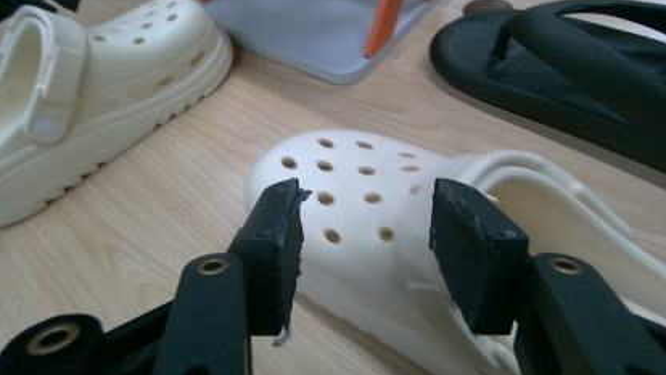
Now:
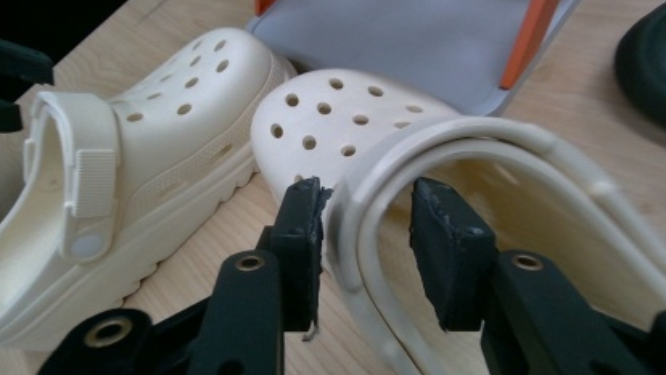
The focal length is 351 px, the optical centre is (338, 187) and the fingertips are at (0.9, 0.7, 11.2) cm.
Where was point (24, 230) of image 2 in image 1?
out of view
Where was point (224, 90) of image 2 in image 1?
[172, 33]
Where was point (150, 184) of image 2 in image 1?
[105, 91]
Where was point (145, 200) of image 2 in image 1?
[98, 104]
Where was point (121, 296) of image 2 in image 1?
[64, 186]
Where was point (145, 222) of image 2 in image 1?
[95, 124]
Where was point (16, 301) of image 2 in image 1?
out of view
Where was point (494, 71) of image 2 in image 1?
[363, 48]
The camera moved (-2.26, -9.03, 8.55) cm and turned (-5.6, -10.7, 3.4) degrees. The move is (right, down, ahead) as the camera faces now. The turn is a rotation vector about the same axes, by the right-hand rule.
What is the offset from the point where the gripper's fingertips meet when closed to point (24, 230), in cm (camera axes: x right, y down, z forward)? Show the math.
Same point in image 1: out of view, so can't triangulate
Depth by eye ≈ 23.2 cm
Right of the camera ≈ -21.0 cm
Down from the camera ≈ 2.9 cm
Offset = (right, down, depth) - fingertips = (-21.0, 2.9, 23.2) - (0.9, 0.7, 11.2) = (-21.9, 2.2, 12.0) cm
Is that point where the fingertips would close? no
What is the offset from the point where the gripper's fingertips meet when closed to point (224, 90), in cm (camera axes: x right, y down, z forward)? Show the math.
Same point in image 1: (172, 33)
Lens distortion: small
Without the rotation = (172, 33) rotated by (5.6, 10.7, -3.4) degrees = (232, 11)
Disparity in y = 11 - 90 = -79 px
Pixels from centre = 11 - 187 = -176 px
Depth = (focal length * move down - pixels from centre * move ahead) / disparity = (351 * (-9.03) - (-176) * 8.55) / (-79) = (-3169.53 - (-1504.8)) / (-79) = -1664.73 / (-79) = 21.1 cm
Right of the camera = (x - centre x) * depth / focal length = (224 - 338) * 21.1 / 351 = -6.9 cm
Down from the camera = (y - centre y) * depth / focal length = (90 - 187) * 21.1 / 351 = -5.8 cm
Offset = (right, down, depth) - fingertips = (-6.9, -5.8, 21.1) - (0.9, 0.7, 11.2) = (-7.8, -6.5, 9.9) cm
Is that point where the fingertips would close? no
